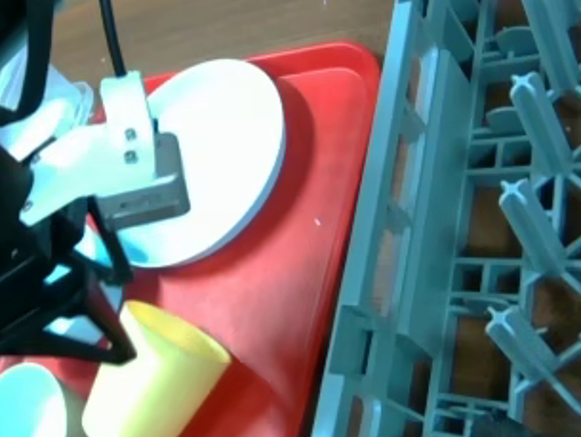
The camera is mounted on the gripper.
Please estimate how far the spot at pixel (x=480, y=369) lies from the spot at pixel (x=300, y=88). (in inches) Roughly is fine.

10

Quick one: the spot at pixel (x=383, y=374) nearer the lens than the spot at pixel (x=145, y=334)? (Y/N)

Y

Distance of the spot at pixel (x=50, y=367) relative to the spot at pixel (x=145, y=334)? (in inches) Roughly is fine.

7

